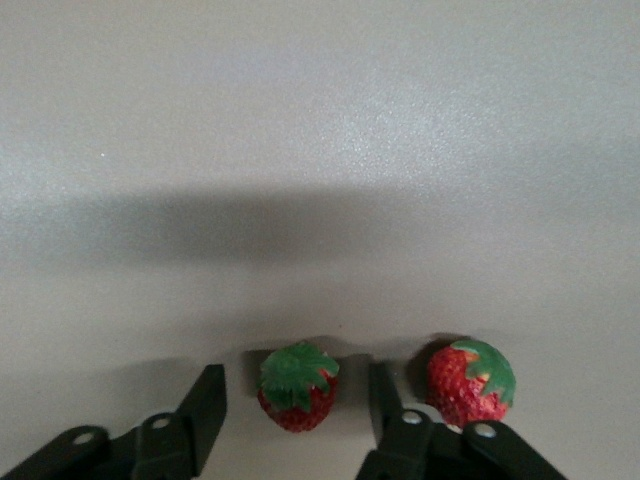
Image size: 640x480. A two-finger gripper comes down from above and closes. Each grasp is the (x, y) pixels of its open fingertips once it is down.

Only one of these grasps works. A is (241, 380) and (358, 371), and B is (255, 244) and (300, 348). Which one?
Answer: A

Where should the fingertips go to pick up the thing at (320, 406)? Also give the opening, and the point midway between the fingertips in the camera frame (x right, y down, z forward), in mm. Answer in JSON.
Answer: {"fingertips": [[233, 364], [362, 386]], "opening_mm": 53, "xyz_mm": [-10, 54, 156]}

